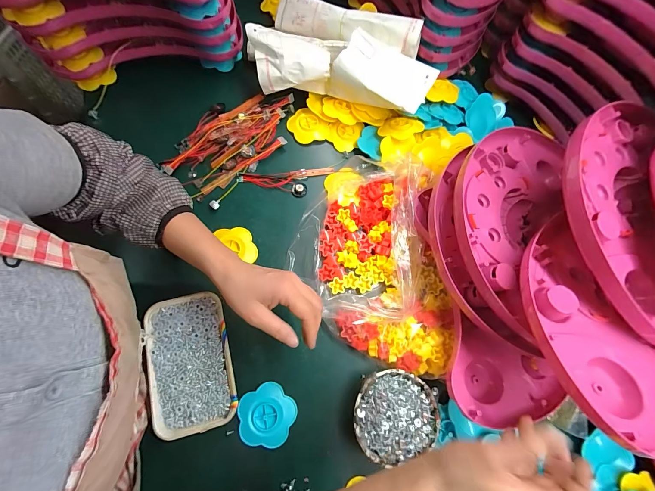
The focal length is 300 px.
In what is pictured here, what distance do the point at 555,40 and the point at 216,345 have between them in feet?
2.45

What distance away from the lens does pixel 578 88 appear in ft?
1.79

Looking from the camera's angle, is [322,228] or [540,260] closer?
[540,260]

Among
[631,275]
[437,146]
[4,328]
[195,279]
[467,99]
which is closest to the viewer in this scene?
[4,328]

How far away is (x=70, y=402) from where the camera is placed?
0.22 meters

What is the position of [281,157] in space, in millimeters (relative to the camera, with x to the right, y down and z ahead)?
(-84, -163, 549)

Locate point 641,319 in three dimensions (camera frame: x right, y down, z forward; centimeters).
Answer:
(32.4, 7.6, 30.9)

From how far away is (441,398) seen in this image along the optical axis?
44.9 centimetres

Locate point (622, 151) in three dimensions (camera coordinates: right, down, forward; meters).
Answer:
(0.391, -0.125, 0.397)

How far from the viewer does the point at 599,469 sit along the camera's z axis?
0.44 metres

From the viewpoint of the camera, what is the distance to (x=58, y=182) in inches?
10.95

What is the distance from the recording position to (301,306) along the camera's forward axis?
34.6 cm

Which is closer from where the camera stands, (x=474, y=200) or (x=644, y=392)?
(x=644, y=392)

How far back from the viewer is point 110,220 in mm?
358

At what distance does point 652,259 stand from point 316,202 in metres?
0.45

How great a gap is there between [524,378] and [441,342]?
0.12 m

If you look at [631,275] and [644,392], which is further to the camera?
[631,275]

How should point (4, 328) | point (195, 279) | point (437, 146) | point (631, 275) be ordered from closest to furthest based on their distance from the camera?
point (4, 328), point (631, 275), point (195, 279), point (437, 146)

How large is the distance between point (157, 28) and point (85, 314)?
50.3 cm

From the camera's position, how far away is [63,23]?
45.6cm

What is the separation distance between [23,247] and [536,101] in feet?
2.63

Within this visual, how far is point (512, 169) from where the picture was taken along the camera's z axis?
461mm

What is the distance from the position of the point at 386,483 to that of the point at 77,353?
29.7 centimetres
